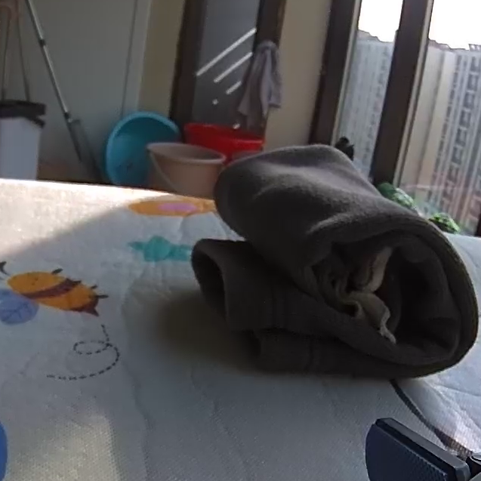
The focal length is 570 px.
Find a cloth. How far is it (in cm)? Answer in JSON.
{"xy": [339, 279], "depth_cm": 26.2}
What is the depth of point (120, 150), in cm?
216.7
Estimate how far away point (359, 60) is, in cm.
217.0
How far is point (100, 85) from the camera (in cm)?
221.9
